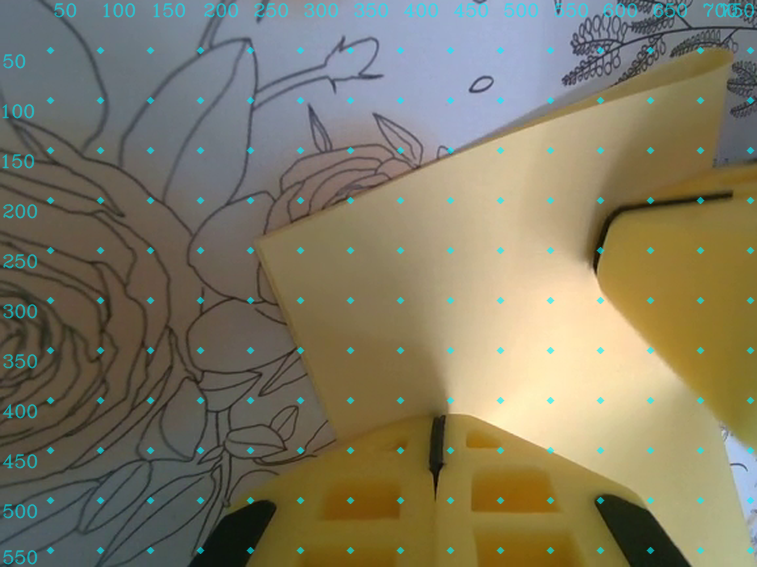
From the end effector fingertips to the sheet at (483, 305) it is 3 cm.
